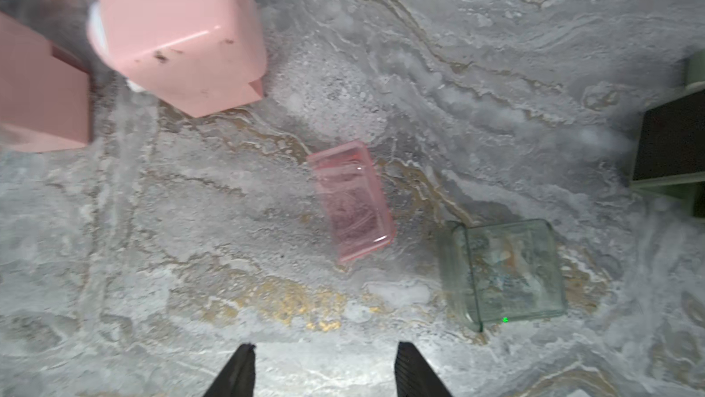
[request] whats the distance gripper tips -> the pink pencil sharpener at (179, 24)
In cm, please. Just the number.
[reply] 14.4
